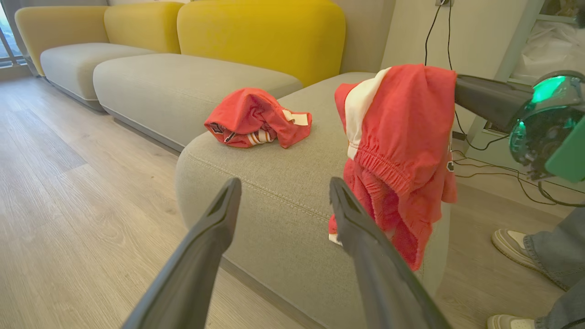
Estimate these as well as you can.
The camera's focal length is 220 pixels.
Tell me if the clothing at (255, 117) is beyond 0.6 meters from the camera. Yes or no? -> no
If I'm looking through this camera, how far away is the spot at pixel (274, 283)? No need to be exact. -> 0.4 meters
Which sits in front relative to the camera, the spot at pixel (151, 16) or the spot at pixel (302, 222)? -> the spot at pixel (302, 222)
